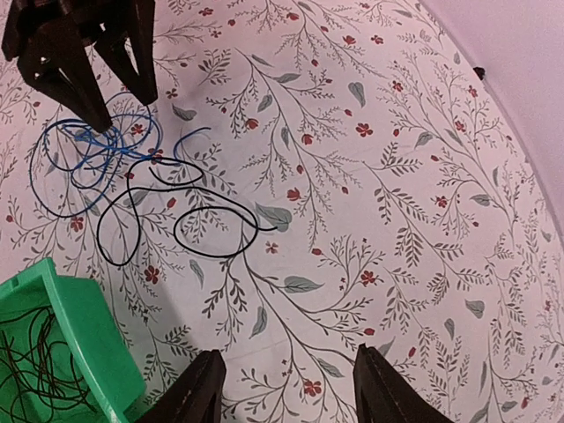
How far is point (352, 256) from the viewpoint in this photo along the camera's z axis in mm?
251

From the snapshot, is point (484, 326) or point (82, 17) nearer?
point (82, 17)

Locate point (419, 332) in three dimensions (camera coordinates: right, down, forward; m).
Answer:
(0.125, 0.114, 0.241)

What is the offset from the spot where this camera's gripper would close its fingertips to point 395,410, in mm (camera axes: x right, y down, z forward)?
(26, -3, -35)

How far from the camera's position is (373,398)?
77mm

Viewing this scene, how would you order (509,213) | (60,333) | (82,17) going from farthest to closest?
(509,213)
(60,333)
(82,17)

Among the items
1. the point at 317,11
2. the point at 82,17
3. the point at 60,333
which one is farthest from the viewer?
the point at 317,11

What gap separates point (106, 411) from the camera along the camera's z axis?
0.130 metres

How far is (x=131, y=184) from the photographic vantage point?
24.2 centimetres

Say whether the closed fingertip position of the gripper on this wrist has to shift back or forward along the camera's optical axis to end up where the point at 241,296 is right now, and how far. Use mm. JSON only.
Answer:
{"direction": "forward", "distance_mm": 139}

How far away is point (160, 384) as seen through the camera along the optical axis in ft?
0.672

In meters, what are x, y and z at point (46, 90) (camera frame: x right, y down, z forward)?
(-0.157, -0.079, 0.145)

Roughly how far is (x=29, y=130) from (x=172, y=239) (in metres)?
0.217

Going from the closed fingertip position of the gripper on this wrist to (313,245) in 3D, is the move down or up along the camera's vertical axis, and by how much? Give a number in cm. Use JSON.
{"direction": "up", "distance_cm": 2.2}

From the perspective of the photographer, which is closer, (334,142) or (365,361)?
(365,361)

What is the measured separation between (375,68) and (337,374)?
1.044ft

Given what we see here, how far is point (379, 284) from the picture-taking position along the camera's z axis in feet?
0.814

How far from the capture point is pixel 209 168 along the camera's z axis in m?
0.254

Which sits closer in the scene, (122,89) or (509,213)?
(122,89)

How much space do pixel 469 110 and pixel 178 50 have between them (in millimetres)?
352

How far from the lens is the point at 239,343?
22.3 centimetres

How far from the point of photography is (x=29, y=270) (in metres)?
0.141

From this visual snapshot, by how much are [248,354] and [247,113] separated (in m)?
0.213

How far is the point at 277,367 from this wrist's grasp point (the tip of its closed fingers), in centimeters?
14.9

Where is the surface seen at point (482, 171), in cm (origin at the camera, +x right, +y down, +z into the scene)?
(23.1, -4.4, 29.4)

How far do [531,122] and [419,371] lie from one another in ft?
1.184

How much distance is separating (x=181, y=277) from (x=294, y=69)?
231 millimetres
